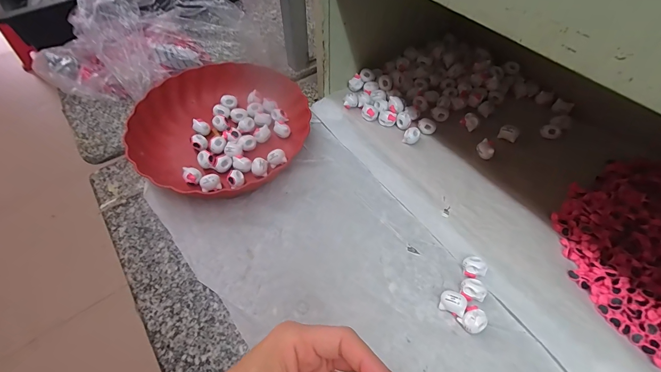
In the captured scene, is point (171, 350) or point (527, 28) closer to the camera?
point (527, 28)

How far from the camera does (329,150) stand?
468 millimetres

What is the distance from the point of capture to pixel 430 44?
1.835 ft

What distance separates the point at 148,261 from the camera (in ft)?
1.212

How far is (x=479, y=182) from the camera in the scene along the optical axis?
40.8 cm

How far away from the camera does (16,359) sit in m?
1.005

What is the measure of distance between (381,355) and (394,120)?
311 millimetres

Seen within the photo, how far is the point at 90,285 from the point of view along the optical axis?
118.2 cm

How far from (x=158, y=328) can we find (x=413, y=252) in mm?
293

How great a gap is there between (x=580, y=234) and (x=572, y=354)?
132 mm

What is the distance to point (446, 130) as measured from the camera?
0.468 m

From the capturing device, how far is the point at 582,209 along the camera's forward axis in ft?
1.223

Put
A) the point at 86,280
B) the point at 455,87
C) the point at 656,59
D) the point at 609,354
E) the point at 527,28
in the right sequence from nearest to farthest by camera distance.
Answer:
the point at 656,59, the point at 527,28, the point at 609,354, the point at 455,87, the point at 86,280

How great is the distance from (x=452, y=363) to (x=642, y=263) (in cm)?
23.4

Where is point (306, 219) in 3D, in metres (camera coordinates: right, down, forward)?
(-0.031, 0.043, 0.402)

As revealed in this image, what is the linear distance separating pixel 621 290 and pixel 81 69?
761 millimetres

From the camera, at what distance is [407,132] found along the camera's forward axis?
17.47 inches

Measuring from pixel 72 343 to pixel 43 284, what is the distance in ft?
0.836

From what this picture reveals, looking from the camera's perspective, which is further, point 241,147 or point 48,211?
point 48,211

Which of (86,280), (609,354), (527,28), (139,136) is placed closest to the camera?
(527,28)

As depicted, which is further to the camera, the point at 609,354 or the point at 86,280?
the point at 86,280

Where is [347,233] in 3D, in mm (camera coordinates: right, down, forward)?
(21, 58, 386)

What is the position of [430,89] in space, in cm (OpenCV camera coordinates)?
(16.7, -16.0, 51.9)
